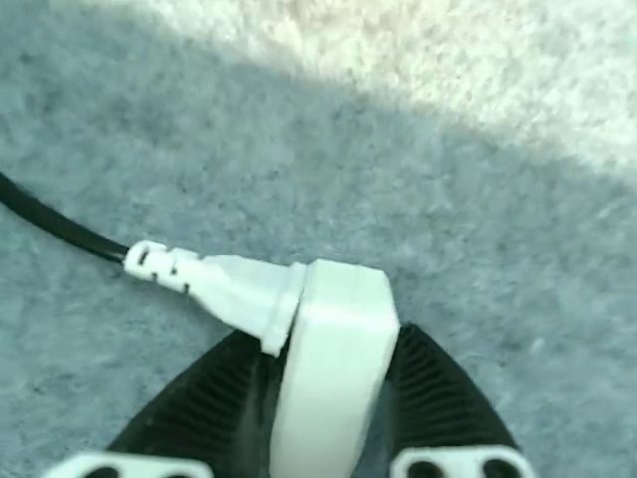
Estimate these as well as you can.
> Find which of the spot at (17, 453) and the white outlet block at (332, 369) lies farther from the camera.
spot at (17, 453)
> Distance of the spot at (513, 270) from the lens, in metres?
0.107
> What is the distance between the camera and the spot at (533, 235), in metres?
0.104
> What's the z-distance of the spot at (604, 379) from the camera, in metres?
0.113
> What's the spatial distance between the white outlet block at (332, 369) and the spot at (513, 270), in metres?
0.049
